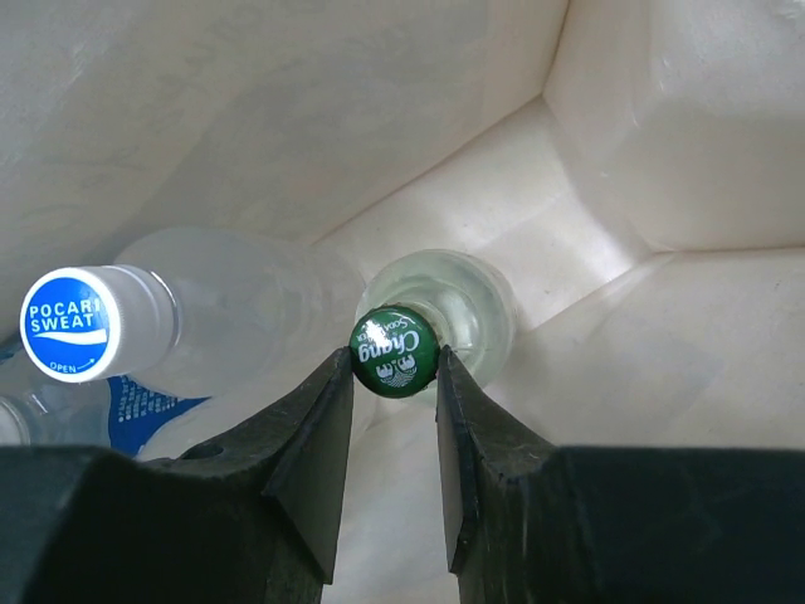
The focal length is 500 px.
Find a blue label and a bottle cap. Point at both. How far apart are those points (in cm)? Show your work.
Blue label: pixel (66, 313), depth: about 12.3 cm
Bottle cap: pixel (393, 340), depth: about 14.1 cm
Gap in the image plane: about 8.2 cm
Depth gap = 14.1 - 12.3 = 1.8 cm
Total distance = sqrt(gap in the image plane^2 + depth gap^2) = sqrt(8.2^2 + 1.8^2) = 8.4 cm
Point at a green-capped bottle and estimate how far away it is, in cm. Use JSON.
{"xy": [434, 298], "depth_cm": 19.8}
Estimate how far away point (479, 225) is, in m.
0.32
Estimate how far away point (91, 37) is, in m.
0.11
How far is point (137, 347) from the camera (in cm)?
13.0
